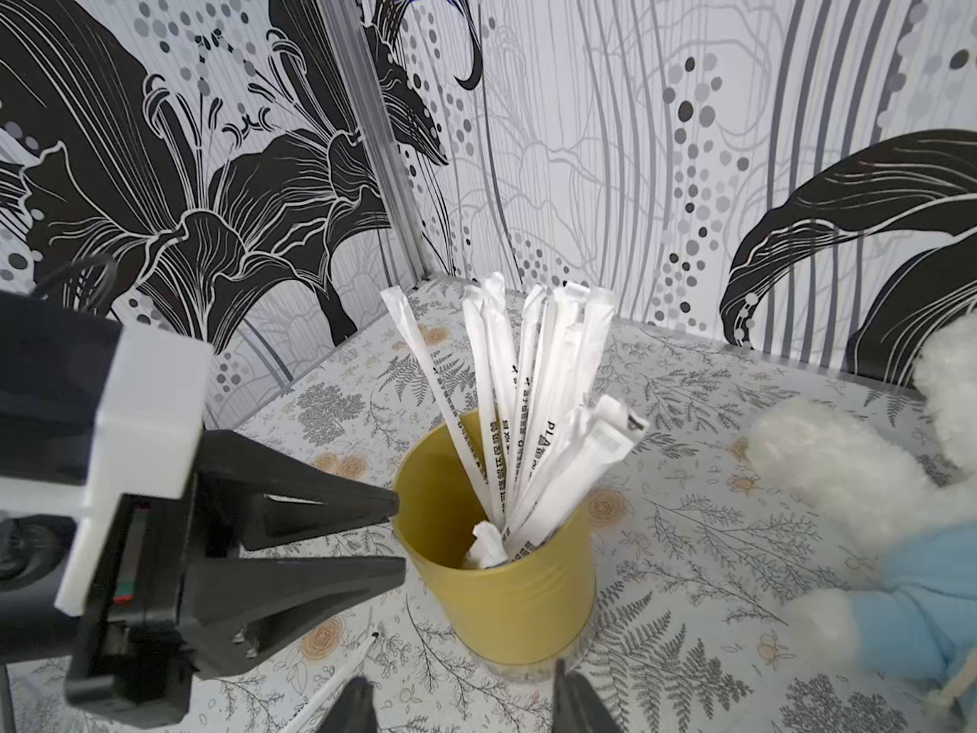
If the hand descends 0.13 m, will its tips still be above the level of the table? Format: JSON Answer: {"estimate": true}
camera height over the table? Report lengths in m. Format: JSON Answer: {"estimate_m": 0.360}
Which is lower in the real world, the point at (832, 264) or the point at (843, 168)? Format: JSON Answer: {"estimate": "point at (832, 264)"}
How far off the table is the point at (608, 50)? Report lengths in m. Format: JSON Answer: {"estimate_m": 0.258}
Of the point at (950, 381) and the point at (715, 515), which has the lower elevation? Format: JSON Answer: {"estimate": "point at (715, 515)"}
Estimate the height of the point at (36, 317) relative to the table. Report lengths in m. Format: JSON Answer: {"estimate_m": 0.330}
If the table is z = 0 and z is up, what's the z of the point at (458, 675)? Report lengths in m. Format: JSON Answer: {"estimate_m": 0.000}
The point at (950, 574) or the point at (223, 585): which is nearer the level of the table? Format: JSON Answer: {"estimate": "point at (950, 574)"}
